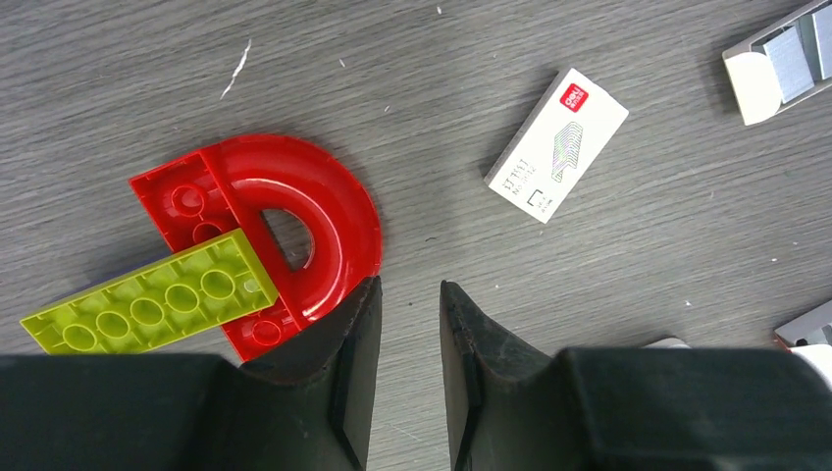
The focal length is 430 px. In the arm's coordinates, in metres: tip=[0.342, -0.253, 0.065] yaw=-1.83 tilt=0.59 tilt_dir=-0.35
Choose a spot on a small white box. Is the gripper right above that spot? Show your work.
Small white box: at (576, 118)
Going straight down, the gripper lands at: (404, 248)
Gap right in the image ≈ 0.065 m
Gap up in the image ≈ 0.058 m
Image right, in the arm's axes = (cos(yaw), sin(yaw)) = (cos(-1.83), sin(-1.83)) = (-0.256, -0.967)
Image up, in the arm's axes = (-sin(yaw), cos(yaw)) = (0.967, -0.256)
Move = gap right * image right + gap up * image up = 0.065 * (-0.256, -0.967) + 0.058 * (0.967, -0.256) = (0.039, -0.078) m
Goal = tip + move = (0.342, -0.253) + (0.039, -0.078) = (0.381, -0.331) m
Distance to move = sqrt(0.039^2 + (-0.078)^2) = 0.087 m
Lined up (within 0.02 m)? 0.087 >= 0.02, so no
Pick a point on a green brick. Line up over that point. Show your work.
Green brick: at (203, 287)
Going straight down, the gripper lands at: (404, 248)
Gap right in the image ≈ -0.078 m
Gap up in the image ≈ -0.004 m
Image right, in the arm's axes = (cos(yaw), sin(yaw)) = (cos(-1.83), sin(-1.83)) = (-0.256, -0.967)
Image up, in the arm's axes = (-sin(yaw), cos(yaw)) = (0.967, -0.256)
Move = gap right * image right + gap up * image up = -0.078 * (-0.256, -0.967) + (-0.004) * (0.967, -0.256) = (0.016, 0.076) m
Goal = tip + move = (0.342, -0.253) + (0.016, 0.076) = (0.358, -0.177) m
Distance to move = sqrt(0.016^2 + 0.076^2) = 0.078 m
Lined up already (within 0.02 m)? 0.078 >= 0.02, so no
